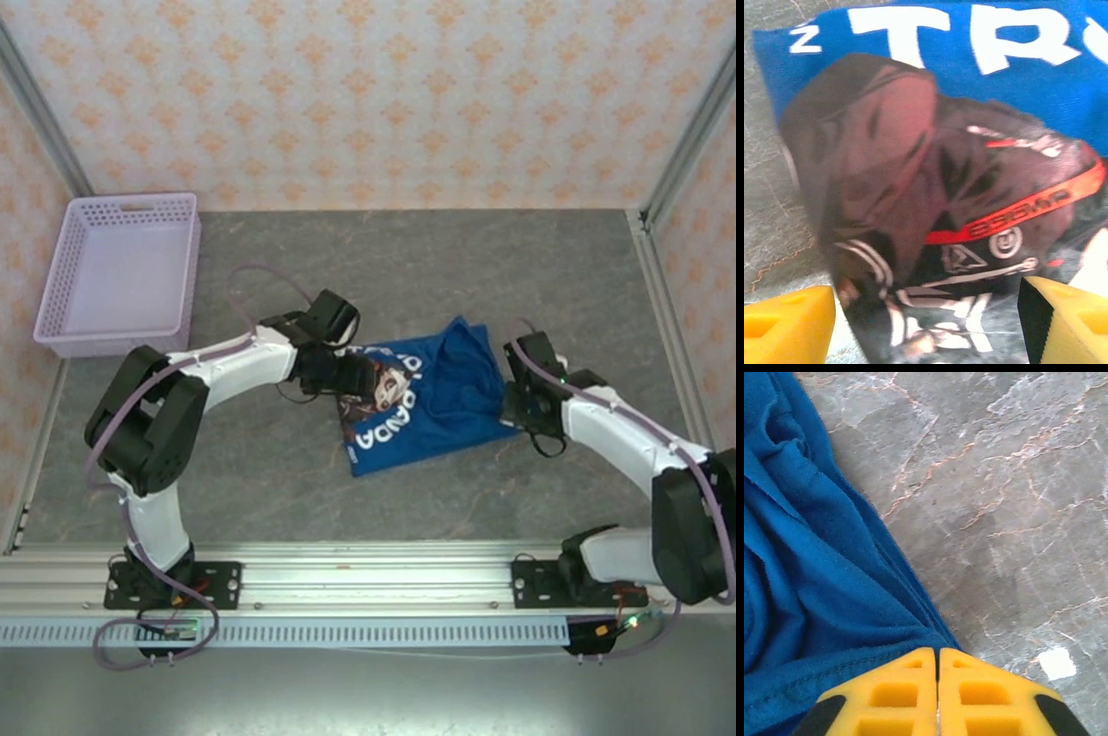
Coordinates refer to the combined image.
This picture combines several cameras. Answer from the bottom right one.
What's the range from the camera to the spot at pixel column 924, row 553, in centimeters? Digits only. 12.5
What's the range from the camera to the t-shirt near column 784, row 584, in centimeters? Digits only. 12.2
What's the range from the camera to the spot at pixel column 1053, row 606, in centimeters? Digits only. 12.1
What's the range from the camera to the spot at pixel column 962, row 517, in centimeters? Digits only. 12.2
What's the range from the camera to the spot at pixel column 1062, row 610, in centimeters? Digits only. 12.0
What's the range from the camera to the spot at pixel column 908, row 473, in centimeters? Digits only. 12.3
